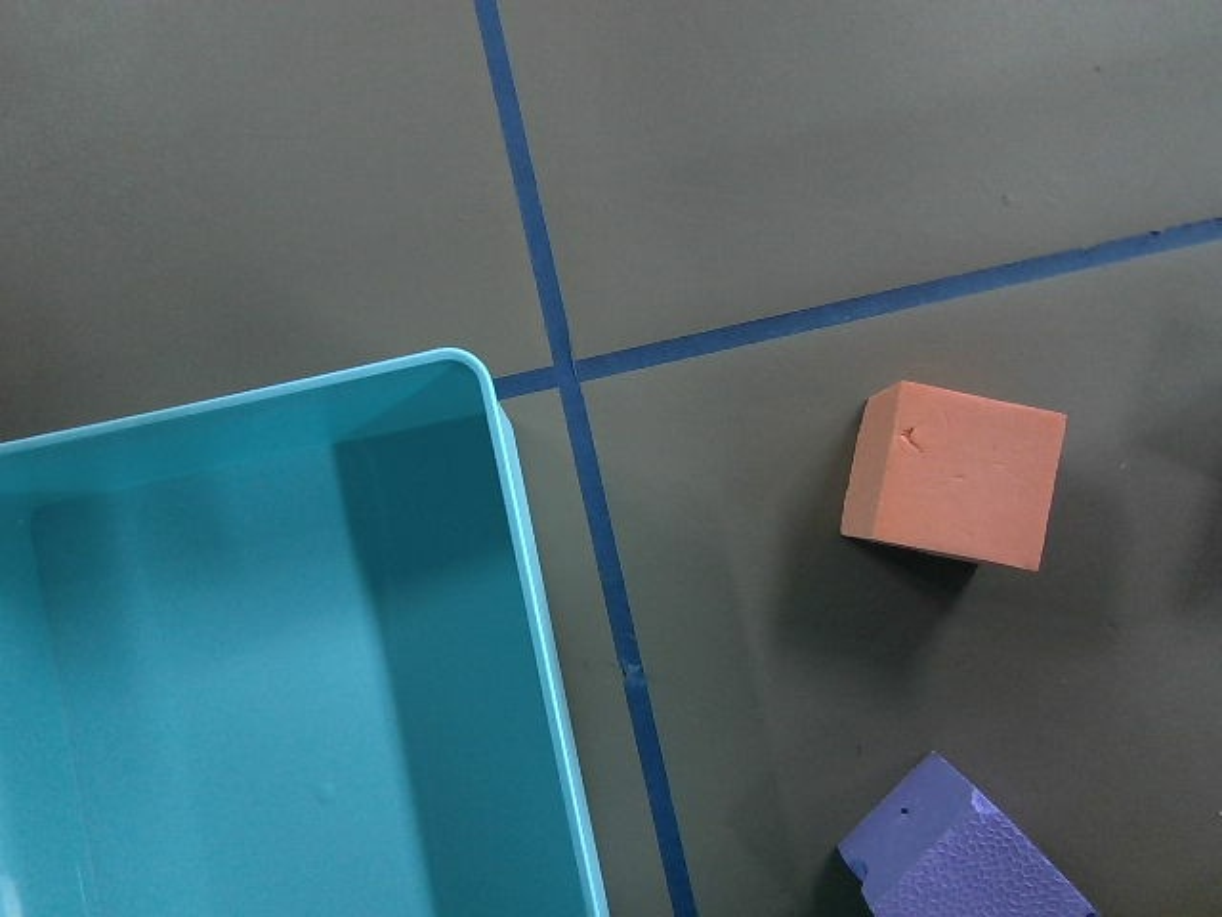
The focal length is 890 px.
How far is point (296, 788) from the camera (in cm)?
38.8
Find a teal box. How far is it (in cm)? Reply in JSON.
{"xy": [281, 692], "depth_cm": 38.9}
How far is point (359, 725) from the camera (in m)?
0.388
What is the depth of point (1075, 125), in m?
0.390
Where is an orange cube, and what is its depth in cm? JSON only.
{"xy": [951, 476], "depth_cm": 32.9}
